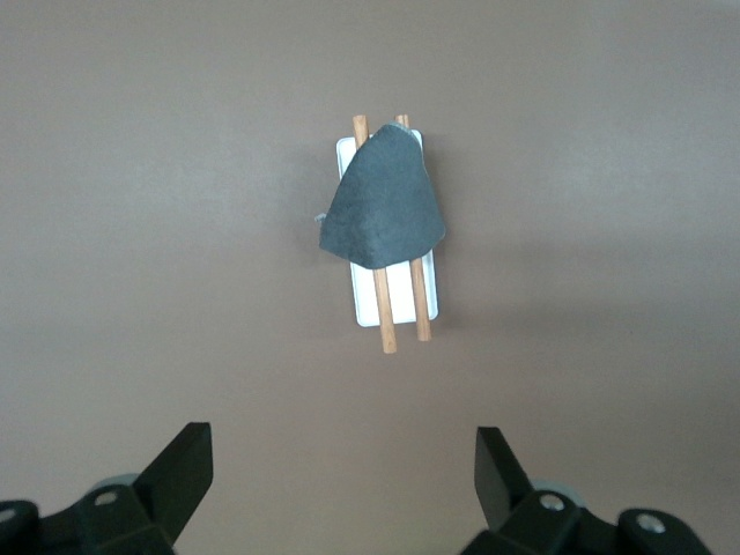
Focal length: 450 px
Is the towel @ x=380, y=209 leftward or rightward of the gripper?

Right

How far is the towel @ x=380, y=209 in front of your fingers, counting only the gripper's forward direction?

28.5 centimeters

